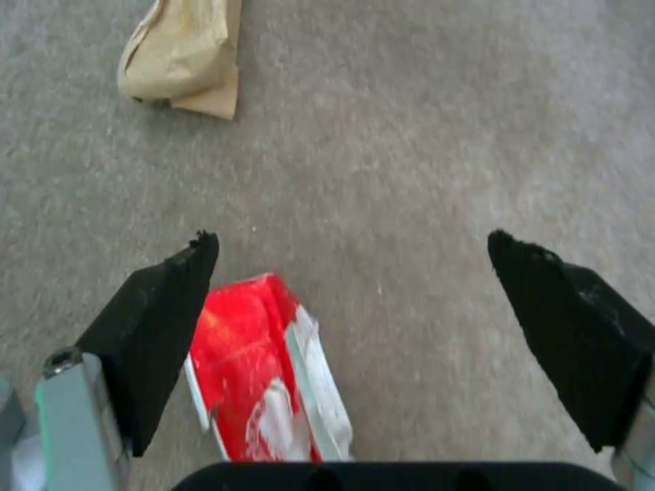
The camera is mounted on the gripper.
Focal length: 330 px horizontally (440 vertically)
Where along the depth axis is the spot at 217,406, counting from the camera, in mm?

212 mm.

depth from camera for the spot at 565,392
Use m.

0.088 m.

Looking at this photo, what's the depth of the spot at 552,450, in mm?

298 mm.

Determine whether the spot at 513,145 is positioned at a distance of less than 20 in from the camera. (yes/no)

Yes.

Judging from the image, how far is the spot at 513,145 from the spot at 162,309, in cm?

35.8 cm.

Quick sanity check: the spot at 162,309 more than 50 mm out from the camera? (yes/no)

Yes.

